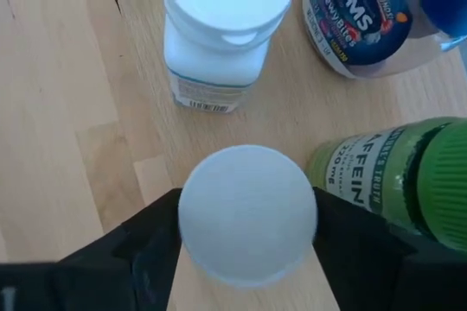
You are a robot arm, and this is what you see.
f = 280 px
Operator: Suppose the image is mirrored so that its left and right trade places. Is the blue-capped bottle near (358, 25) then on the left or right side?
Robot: Left.
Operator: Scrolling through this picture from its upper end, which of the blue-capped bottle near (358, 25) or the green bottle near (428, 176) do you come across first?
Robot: The blue-capped bottle.
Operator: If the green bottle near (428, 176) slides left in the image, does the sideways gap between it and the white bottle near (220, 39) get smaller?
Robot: Yes.
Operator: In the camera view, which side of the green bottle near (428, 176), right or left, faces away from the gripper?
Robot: Right.
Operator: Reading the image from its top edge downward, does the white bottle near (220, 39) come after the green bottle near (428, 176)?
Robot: No.
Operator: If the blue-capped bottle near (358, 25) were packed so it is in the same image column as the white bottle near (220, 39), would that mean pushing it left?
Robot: Yes.
